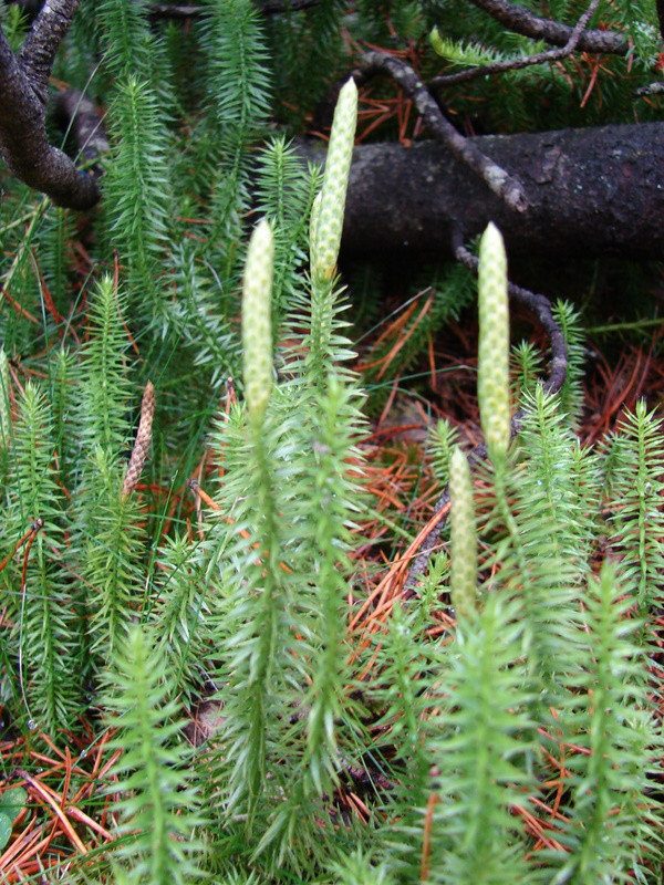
The dried brown cone at (x=141, y=440) is at a depth of 8.0 inches.
The distance from the camera to the bare tree branch at (x=444, y=127) is 10.0 inches.
The pale green spore cone at (x=493, y=344) has a depth from the camera of 5.6 inches.
